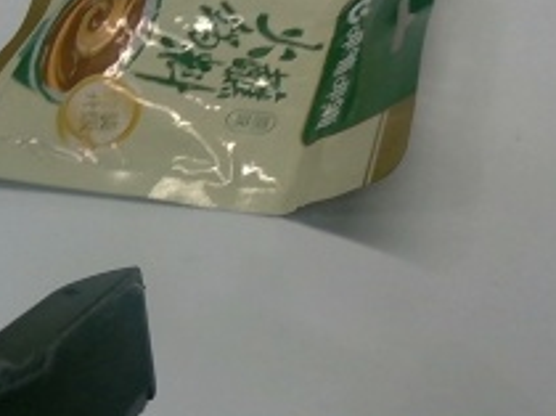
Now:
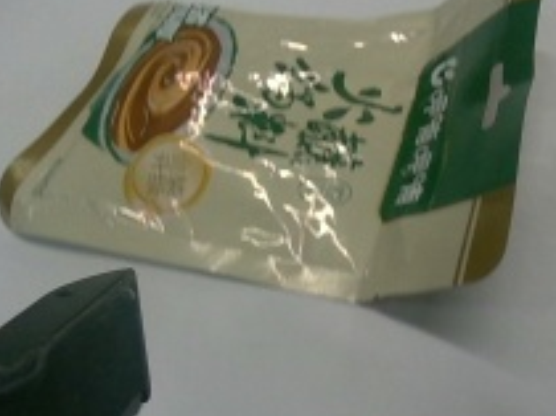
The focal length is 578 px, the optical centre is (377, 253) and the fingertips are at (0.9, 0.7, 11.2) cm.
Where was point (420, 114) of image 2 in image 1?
[338, 50]
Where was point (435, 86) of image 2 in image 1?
[352, 23]
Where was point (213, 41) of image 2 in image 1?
out of view
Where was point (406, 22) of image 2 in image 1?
out of view
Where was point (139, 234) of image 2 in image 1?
[73, 168]
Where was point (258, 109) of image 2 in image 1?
[184, 49]
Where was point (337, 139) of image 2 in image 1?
[262, 74]
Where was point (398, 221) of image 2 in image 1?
[318, 142]
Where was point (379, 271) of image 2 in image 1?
[301, 186]
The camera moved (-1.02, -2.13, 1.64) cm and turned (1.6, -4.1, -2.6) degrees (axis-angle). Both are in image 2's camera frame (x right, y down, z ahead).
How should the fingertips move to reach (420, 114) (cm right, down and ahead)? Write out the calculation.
Match in image 1: (338, 50)
Lens distortion: small
Corrected for the turn = (338, 50) rotated by (-1.6, 4.1, 2.6) degrees = (388, 68)
Shift in y = 68 - 114 = -46 px
Pixels from centre = 68 - 253 = -185 px
Depth = (focal length * move down - pixels from centre * move ahead) / shift = (578 * (-2.13) - (-185) * 1.64) / (-46) = (-1231.14 - (-303.4)) / (-46) = -927.74 / (-46) = 20.2 cm
Right of the camera = (x - centre x) * depth / focal length = (420 - 377) * 20.2 / 578 = 1.5 cm
Down from the camera = (y - centre y) * depth / focal length = (114 - 253) * 20.2 / 578 = -4.9 cm
Offset = (right, down, depth) - fingertips = (1.5, -4.9, 20.2) - (0.9, 0.7, 11.2) = (0.6, -5.6, 9.0) cm
Between the fingers? no
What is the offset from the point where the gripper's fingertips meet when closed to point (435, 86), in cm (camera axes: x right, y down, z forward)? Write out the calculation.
Match in image 1: (352, 23)
Lens distortion: small
Corrected for the turn = (352, 23) rotated by (-1.6, 4.1, 2.6) degrees = (403, 42)
Shift in y = 42 - 86 = -44 px
Pixels from centre = 42 - 253 = -211 px
Depth = (focal length * move down - pixels from centre * move ahead) / shift = (578 * (-2.13) - (-211) * 1.64) / (-44) = (-1231.14 - (-346.04)) / (-44) = -885.1 / (-44) = 20.1 cm
Right of the camera = (x - centre x) * depth / focal length = (435 - 377) * 20.1 / 578 = 2.0 cm
Down from the camera = (y - centre y) * depth / focal length = (86 - 253) * 20.1 / 578 = -5.8 cm
Offset = (right, down, depth) - fingertips = (2.0, -5.8, 20.1) - (0.9, 0.7, 11.2) = (1.1, -6.5, 8.9) cm
Between the fingers? no
